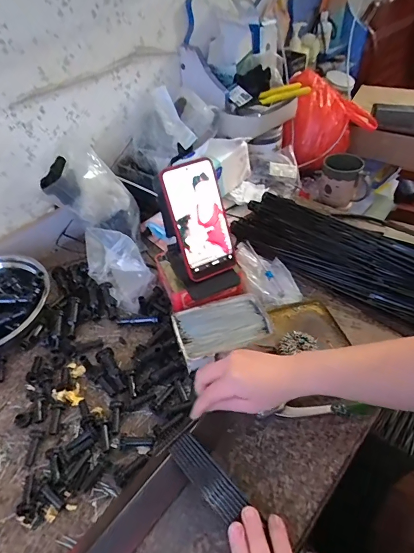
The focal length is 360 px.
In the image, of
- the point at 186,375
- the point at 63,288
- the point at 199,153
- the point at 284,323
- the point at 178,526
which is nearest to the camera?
the point at 178,526

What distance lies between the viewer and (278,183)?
2.624ft

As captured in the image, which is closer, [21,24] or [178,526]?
[178,526]

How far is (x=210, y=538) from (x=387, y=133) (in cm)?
93.1

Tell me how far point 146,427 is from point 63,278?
0.315 m

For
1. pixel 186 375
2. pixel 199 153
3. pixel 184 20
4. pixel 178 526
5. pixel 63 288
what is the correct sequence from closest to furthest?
pixel 178 526, pixel 186 375, pixel 63 288, pixel 199 153, pixel 184 20

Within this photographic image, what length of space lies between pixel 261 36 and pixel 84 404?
0.879 metres

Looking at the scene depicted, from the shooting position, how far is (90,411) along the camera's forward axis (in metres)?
0.453

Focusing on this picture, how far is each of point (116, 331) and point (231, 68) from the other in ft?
2.164

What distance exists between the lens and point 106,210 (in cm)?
63.2

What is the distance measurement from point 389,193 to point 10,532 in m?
1.294

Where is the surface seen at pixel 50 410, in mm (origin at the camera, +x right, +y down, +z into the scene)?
(-200, 170, 456)

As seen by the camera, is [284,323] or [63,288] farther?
[63,288]

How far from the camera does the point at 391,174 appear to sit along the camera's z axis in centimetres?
108.6

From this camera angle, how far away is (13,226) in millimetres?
683

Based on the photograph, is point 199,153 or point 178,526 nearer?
point 178,526

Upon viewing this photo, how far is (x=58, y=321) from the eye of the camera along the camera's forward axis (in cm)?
54.9

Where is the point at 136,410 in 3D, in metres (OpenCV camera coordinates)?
(-0.089, 0.168, 0.452)

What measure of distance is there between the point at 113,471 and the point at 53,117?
591 millimetres

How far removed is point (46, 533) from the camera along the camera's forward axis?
36.4cm

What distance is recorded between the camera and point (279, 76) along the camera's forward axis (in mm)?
903

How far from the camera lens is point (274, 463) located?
399 millimetres

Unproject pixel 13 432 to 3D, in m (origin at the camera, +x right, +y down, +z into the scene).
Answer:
(-0.238, 0.192, 0.441)
